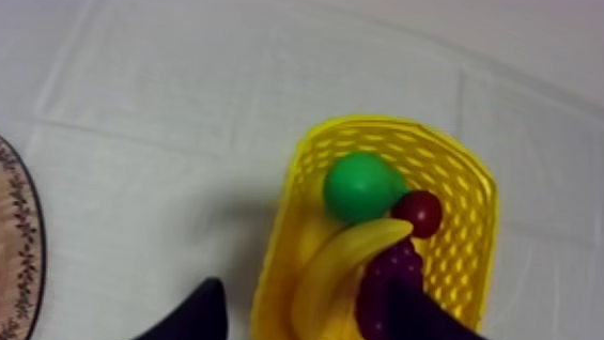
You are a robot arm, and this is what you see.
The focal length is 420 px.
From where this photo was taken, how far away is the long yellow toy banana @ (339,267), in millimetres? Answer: The range from the camera to the long yellow toy banana @ (339,267) is 344 millimetres.
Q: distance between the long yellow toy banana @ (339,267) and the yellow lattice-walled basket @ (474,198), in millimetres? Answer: The long yellow toy banana @ (339,267) and the yellow lattice-walled basket @ (474,198) are 131 millimetres apart.
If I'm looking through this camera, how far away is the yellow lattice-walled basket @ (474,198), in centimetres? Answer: Relative to the camera, the yellow lattice-walled basket @ (474,198) sits at a depth of 34.5 centimetres.
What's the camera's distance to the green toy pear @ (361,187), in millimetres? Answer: In this image, the depth of the green toy pear @ (361,187) is roughly 348 millimetres.
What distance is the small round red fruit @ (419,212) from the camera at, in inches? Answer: The depth of the small round red fruit @ (419,212) is 14.4 inches.
